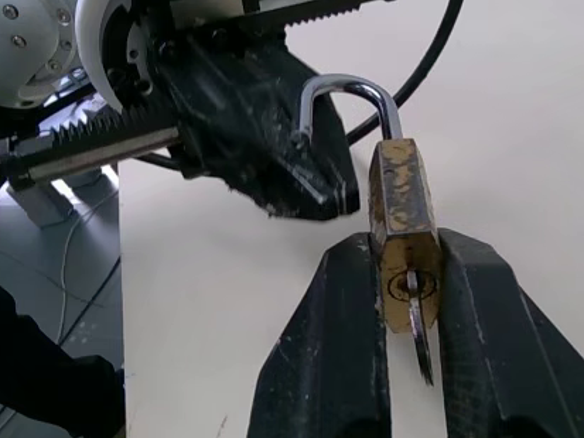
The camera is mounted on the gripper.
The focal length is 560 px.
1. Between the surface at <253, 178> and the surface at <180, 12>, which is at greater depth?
the surface at <180, 12>
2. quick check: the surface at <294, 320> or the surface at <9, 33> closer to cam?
the surface at <294, 320>
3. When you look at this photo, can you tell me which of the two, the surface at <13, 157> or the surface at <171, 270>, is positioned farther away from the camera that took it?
the surface at <171, 270>
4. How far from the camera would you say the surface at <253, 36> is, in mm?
155 millimeters
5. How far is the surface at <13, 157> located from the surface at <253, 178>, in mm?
69 millimeters
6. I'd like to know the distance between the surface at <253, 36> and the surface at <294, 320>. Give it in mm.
103 millimeters
